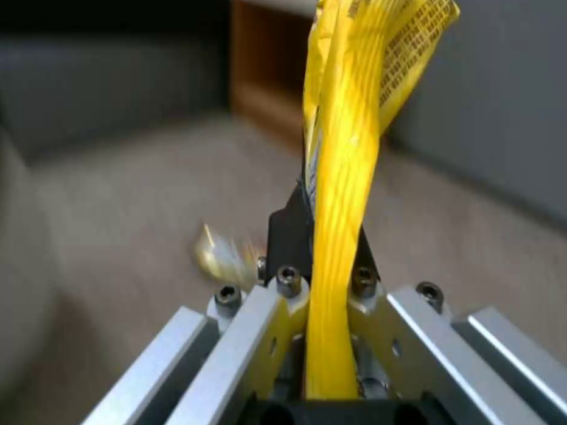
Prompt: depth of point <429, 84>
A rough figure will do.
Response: approximately 31 inches

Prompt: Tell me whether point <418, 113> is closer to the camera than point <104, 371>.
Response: no

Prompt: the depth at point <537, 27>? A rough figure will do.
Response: approximately 24 inches

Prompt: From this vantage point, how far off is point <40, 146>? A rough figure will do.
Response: approximately 24 inches

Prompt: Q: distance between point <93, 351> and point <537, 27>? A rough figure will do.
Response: approximately 35 inches

